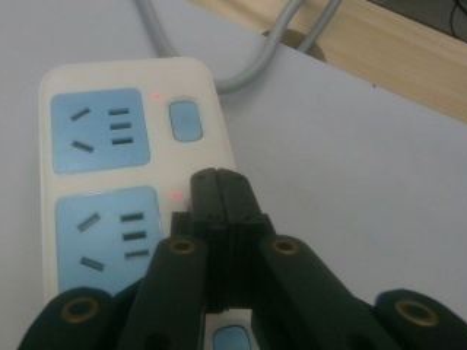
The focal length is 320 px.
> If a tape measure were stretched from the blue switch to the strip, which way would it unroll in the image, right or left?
left
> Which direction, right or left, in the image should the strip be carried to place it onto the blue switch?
right
